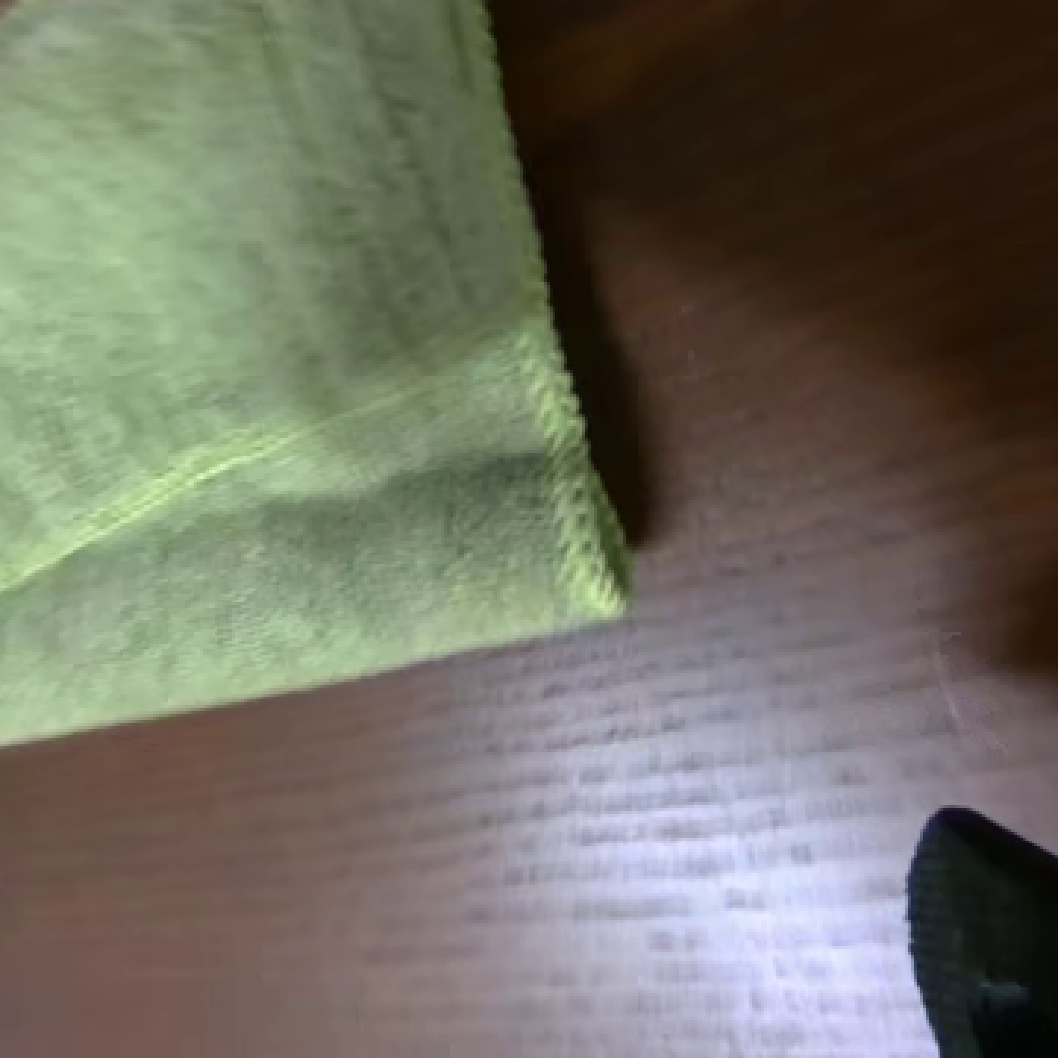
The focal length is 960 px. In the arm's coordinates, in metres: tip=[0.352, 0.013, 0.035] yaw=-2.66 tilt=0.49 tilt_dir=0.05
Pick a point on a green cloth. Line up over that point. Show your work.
Green cloth: pixel (80, 445)
Where the gripper would land: (587, 700)
Offset right in the image: about -0.081 m
Offset up in the image: about 0.033 m
Image right, in the arm's axes = (cos(yaw), sin(yaw)) = (cos(-2.66), sin(-2.66)) = (-0.886, -0.463)
Image up, in the arm's axes = (-sin(yaw), cos(yaw)) = (0.463, -0.886)
Move = offset right * image right + offset up * image up = -0.081 * (-0.886, -0.463) + 0.033 * (0.463, -0.886) = (0.087, 0.008) m
New position = tip + move = (0.352, 0.013) + (0.087, 0.008) = (0.439, 0.021) m
Length of the move = sqrt(0.087^2 + 0.008^2) = 0.087 m
Lined up to begin with (within 0.02 m)? 0.087 >= 0.02, so no
